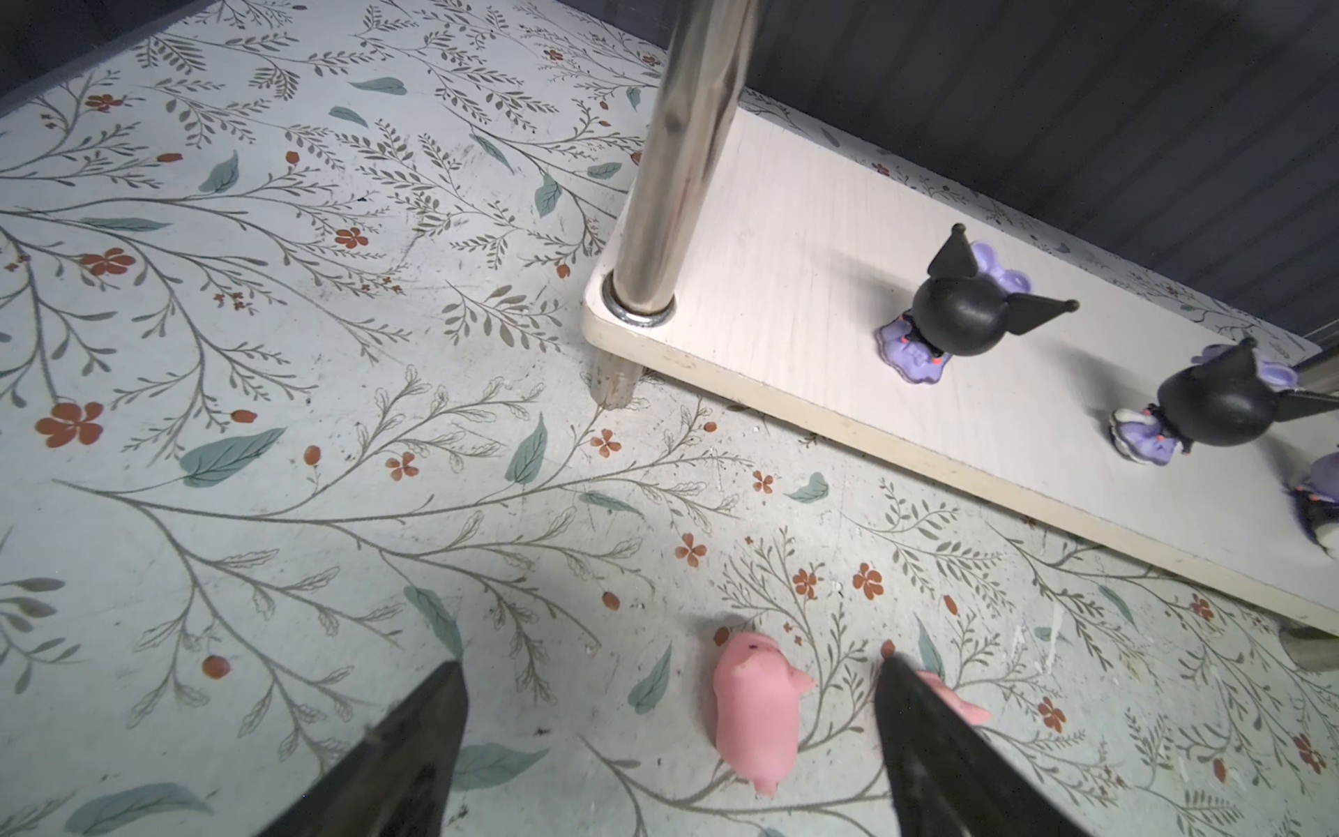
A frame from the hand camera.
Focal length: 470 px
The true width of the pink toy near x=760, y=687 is 3.0 cm.
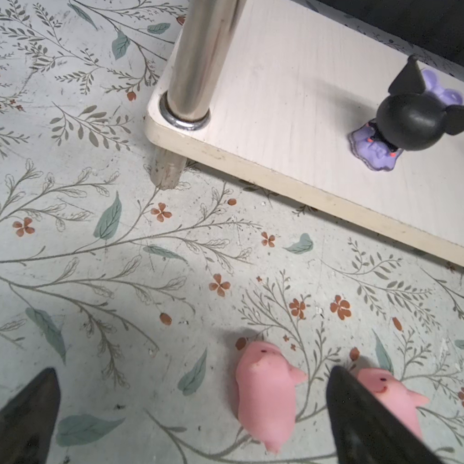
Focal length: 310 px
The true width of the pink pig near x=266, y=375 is 3.0 cm.
